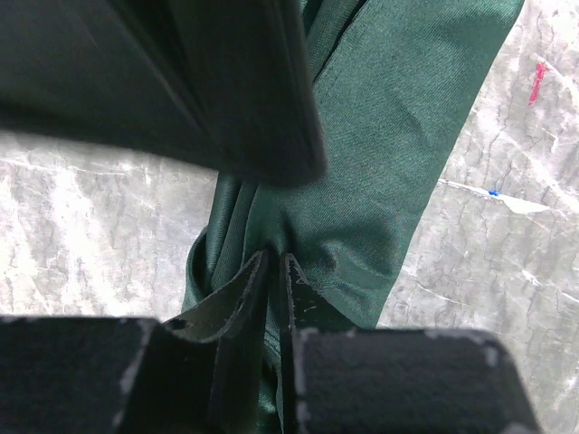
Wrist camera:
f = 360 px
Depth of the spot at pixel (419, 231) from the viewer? 156 mm
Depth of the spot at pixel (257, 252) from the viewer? 142 mm
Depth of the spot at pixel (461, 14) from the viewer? 126 mm
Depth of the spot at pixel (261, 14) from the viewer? 58 mm
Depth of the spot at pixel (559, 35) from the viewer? 137 mm
